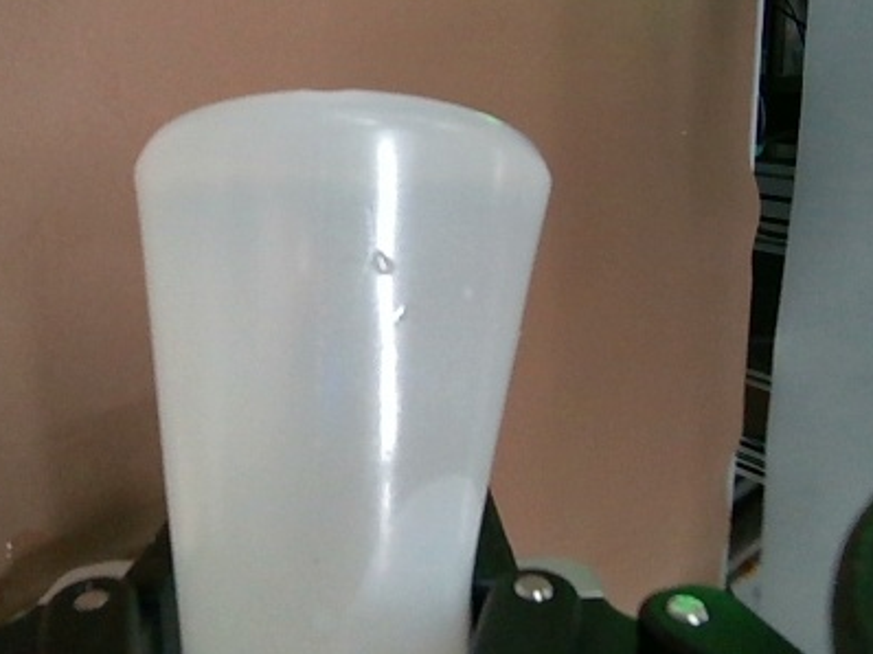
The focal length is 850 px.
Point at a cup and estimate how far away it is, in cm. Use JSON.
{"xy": [338, 242], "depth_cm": 13.4}
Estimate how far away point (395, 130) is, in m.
0.14
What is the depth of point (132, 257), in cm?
38.4
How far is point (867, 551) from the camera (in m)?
0.14
